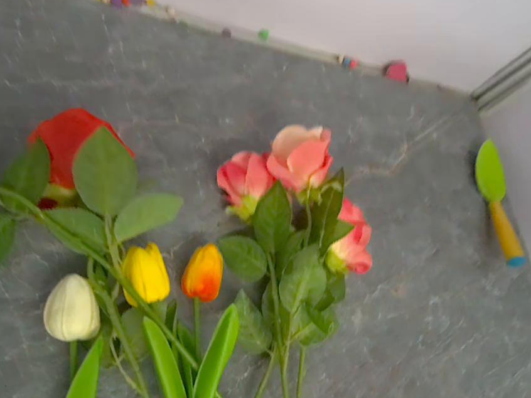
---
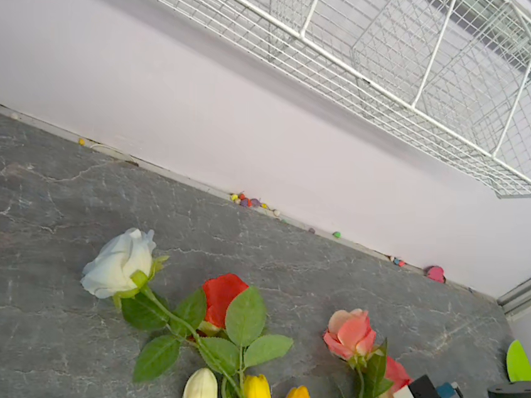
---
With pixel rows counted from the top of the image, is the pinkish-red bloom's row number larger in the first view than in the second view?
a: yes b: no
b
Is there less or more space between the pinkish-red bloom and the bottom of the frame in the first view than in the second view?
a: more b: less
a
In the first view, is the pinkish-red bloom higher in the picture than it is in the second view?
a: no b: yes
b
